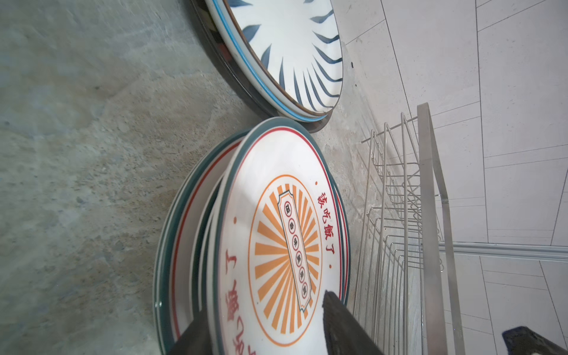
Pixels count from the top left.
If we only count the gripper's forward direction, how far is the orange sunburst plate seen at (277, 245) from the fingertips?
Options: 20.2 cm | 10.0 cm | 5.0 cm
5.0 cm
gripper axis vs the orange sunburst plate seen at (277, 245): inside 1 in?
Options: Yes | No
Yes
